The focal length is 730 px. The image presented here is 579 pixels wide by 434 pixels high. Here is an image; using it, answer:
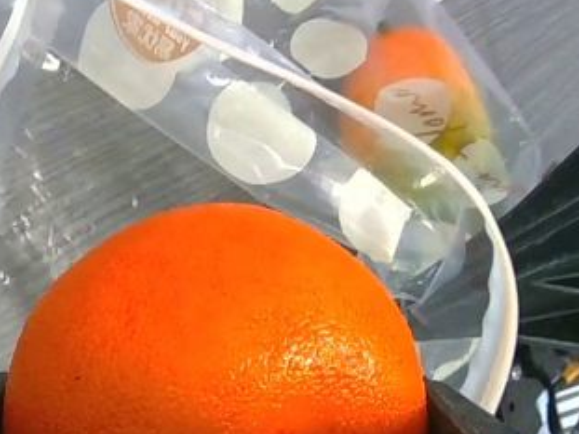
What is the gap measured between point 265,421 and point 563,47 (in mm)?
469

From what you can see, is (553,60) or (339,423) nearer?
(339,423)

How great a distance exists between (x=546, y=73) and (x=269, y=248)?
421 millimetres

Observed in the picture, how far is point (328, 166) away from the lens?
201mm

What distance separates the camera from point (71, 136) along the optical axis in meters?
0.228

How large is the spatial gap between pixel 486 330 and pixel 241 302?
3.85 inches

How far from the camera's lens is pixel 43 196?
0.218 metres

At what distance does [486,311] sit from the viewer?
0.189 m

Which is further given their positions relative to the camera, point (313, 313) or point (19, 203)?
point (19, 203)

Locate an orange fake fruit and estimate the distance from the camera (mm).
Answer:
[216, 412], 104 mm

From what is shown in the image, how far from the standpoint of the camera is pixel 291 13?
30.1 cm

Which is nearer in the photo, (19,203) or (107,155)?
(19,203)

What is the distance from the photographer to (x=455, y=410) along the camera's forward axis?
0.401 ft

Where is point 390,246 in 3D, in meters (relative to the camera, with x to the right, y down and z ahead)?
(0.027, 0.009, 0.205)

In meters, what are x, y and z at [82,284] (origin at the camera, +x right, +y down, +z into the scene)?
(-0.032, 0.010, 0.112)

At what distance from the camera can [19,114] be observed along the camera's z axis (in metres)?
0.215

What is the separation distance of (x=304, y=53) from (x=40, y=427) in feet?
0.735

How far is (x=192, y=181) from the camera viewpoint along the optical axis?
26.3 centimetres
